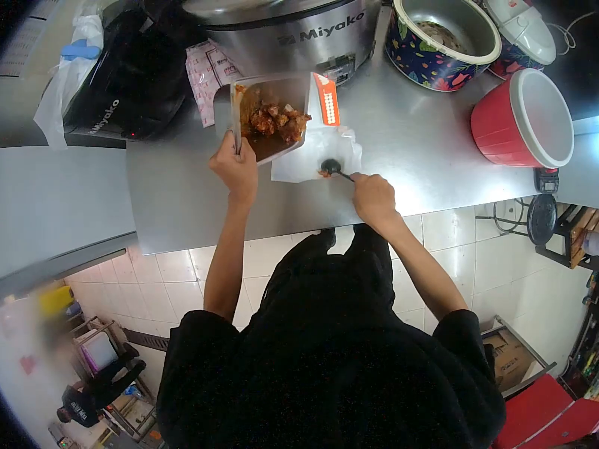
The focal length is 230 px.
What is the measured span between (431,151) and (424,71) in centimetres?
20.8

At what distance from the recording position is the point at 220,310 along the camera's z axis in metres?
0.373

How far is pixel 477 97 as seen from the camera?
420 mm

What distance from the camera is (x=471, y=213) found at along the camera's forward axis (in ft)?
3.776

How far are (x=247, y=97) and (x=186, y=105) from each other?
0.895 ft

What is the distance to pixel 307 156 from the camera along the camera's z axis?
1.706 ft

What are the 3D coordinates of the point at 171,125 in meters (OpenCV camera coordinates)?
(-0.381, -0.289, 0.561)

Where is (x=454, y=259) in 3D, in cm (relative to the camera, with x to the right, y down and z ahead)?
(98.8, 22.6, 123.2)

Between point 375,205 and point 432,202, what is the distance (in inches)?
10.75

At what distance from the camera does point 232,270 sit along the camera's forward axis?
1.244 feet

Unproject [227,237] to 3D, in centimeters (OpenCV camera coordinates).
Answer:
(-11.7, 2.1, 36.2)

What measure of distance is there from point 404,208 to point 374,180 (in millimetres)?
228

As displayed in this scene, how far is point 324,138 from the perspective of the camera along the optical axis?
52.1 centimetres

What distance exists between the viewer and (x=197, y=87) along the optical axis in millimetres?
516

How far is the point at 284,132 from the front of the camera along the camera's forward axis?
423 mm

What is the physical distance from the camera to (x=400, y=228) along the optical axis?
1.098 ft

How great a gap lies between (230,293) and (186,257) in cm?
135.2
